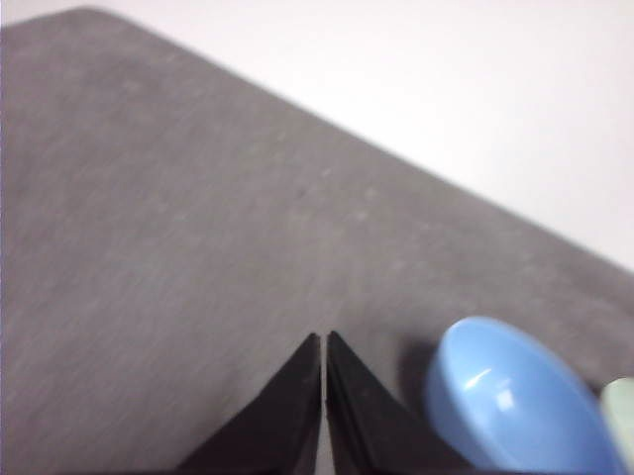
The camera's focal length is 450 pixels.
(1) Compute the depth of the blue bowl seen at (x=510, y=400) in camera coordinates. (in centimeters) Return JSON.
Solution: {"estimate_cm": 34.8}
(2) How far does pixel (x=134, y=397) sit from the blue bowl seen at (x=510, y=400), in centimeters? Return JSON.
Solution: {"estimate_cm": 27.1}
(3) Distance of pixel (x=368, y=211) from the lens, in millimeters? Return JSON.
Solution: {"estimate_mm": 531}
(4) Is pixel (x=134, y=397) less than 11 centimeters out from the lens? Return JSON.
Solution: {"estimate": false}
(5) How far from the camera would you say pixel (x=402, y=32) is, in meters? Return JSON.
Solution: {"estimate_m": 0.646}
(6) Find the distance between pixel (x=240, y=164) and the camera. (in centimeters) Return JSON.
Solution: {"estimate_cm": 46.9}
